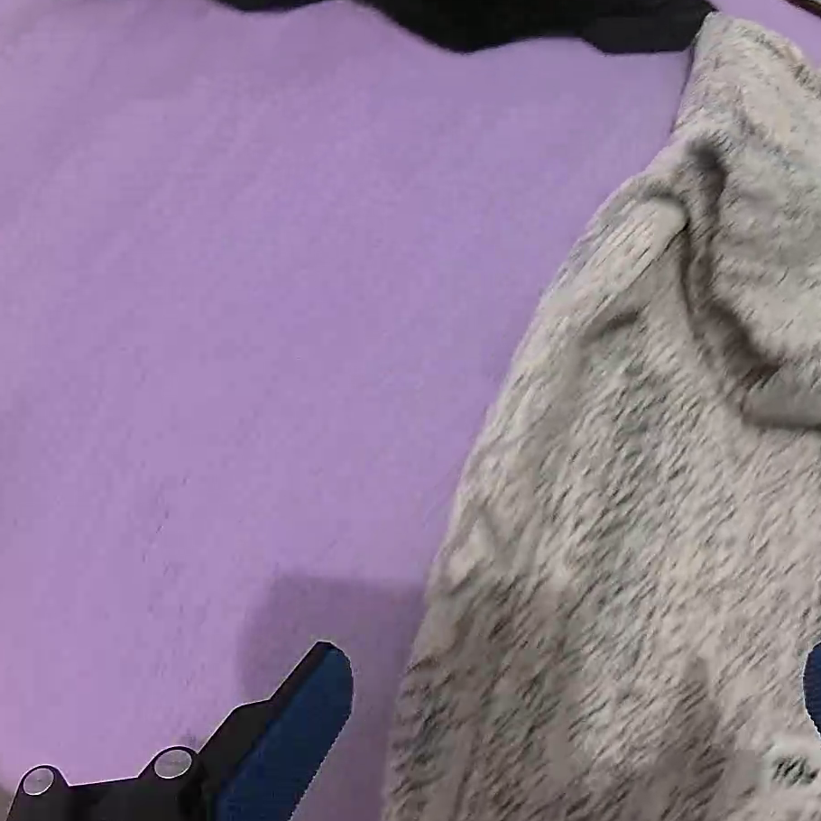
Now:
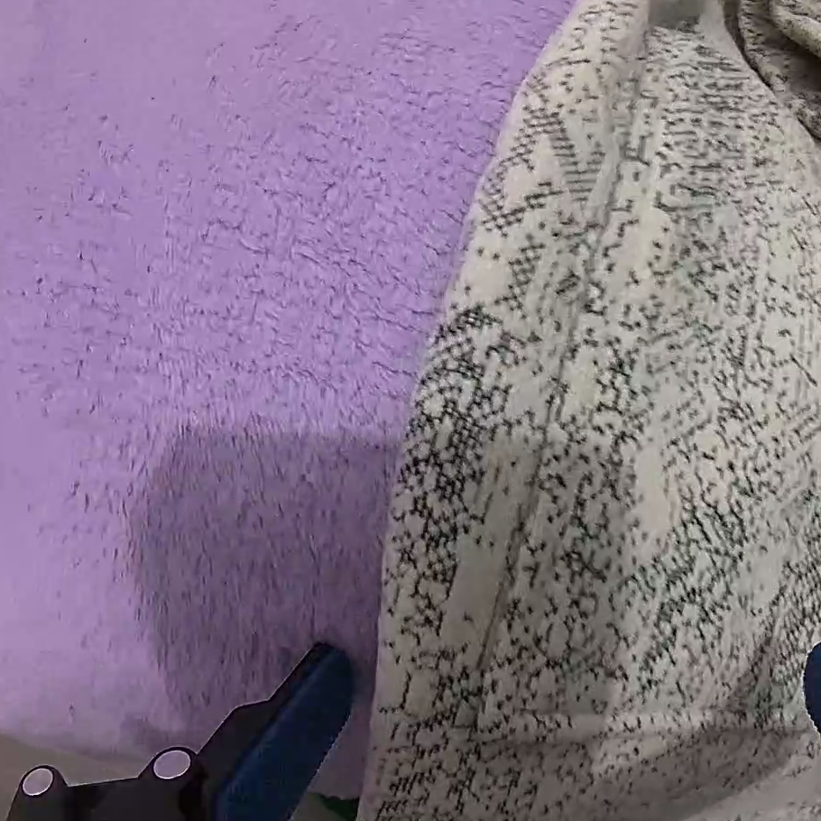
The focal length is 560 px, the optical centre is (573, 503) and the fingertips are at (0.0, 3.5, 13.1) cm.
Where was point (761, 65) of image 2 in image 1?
[704, 336]
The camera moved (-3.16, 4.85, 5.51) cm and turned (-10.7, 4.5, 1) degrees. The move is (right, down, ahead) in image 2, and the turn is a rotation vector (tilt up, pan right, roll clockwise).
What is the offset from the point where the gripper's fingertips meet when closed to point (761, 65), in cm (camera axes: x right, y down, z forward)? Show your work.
Same point in image 1: (704, 336)
Lens distortion: too large to triangulate
Estimated depth ≈ 13.9 cm
Right of the camera ≈ 6.4 cm
Down from the camera ≈ -14.9 cm
Offset = (right, down, depth) − fingertips = (6.4, -14.9, 13.9) − (0.0, 3.5, 13.1) = (6.4, -18.4, 0.8) cm
Between the fingers? no
